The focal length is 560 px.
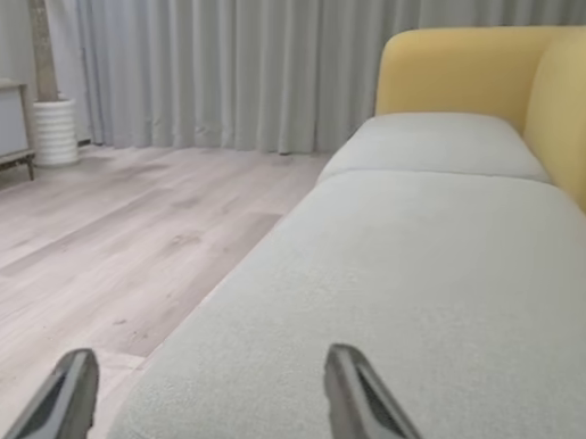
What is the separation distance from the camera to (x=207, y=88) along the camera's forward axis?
3.667 meters

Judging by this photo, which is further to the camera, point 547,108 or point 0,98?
point 0,98

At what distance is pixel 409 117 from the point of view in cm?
227.1

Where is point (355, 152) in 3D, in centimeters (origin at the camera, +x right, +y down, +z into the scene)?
(17.2, -18.3, 171.5)

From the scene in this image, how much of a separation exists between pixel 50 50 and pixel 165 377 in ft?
10.114

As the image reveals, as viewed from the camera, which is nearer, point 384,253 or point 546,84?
point 384,253

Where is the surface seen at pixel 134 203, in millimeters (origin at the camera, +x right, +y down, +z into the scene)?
(-700, -78, 2471)

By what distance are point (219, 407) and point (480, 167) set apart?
3.661 ft

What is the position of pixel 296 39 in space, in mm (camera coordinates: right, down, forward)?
(2, -1006, 3448)

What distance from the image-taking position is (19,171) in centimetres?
308.2

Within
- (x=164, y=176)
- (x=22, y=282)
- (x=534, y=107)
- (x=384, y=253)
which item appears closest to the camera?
(x=384, y=253)

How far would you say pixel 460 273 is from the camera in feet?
2.465

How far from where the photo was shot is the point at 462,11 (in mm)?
3247

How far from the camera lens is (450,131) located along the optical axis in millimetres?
1905

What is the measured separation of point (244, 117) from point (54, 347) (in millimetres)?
2598

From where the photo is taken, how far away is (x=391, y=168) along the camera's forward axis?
4.672 ft

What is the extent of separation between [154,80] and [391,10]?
147.0cm

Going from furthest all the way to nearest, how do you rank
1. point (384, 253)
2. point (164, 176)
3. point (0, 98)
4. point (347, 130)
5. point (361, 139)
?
point (347, 130)
point (164, 176)
point (0, 98)
point (361, 139)
point (384, 253)

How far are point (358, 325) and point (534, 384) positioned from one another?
0.558 ft

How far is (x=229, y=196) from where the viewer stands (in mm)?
2594

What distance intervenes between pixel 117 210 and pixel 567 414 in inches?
83.52

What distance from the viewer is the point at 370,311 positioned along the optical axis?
638mm
